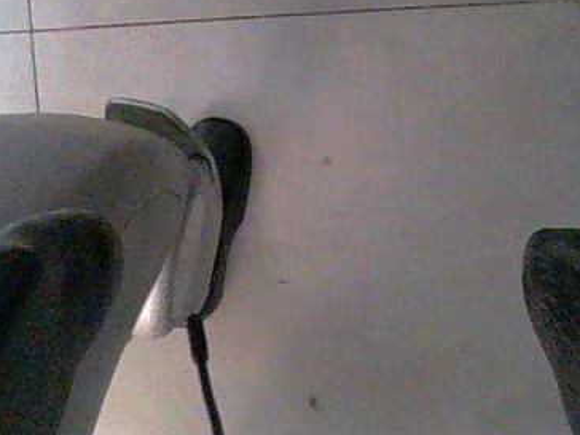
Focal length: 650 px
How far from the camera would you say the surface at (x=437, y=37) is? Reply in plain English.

Looks like 23.2 in.

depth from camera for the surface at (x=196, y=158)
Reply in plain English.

Roughly 13.7 in.

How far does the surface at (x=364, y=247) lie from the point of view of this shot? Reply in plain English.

24.7 in, roughly.

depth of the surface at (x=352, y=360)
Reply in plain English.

Close to 25.6 in.

